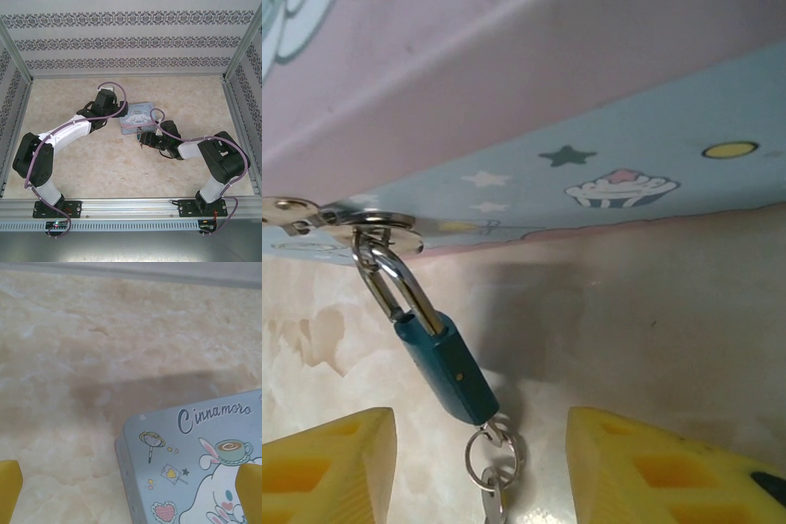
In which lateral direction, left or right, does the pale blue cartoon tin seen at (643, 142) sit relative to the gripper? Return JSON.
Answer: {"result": "right"}
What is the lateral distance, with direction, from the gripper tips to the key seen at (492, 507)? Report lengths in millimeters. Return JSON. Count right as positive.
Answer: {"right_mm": 3}
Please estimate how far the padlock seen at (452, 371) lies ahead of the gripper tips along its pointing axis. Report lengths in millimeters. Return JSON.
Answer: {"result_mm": 8}
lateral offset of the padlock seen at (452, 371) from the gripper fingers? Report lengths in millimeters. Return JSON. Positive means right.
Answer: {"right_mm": -7}
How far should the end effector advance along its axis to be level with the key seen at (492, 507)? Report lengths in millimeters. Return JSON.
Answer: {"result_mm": 6}
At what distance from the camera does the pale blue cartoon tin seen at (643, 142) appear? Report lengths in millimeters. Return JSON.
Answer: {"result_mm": 53}
